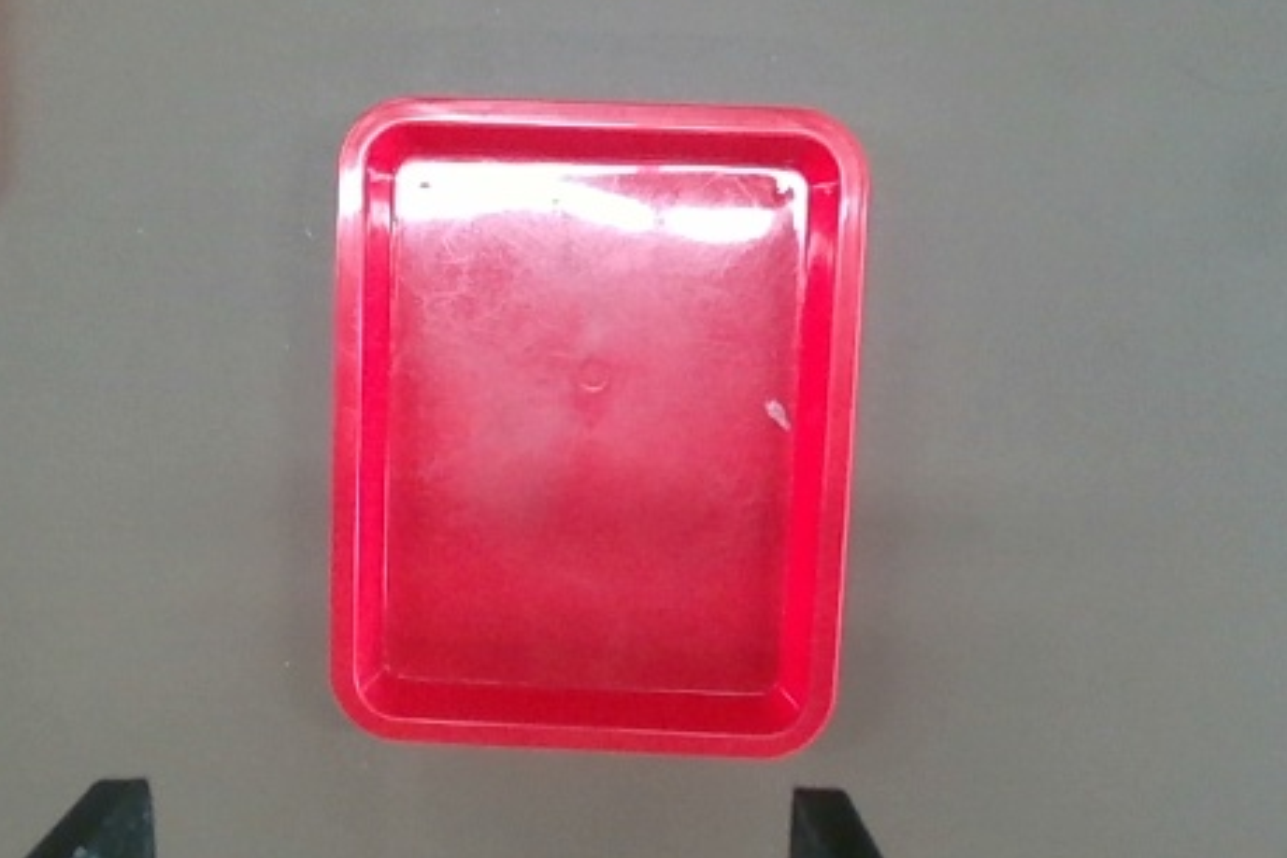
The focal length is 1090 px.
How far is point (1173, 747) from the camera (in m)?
0.587
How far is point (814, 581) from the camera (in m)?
0.564
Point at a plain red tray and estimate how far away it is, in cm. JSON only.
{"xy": [598, 298], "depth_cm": 57.6}
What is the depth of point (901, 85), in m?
0.560
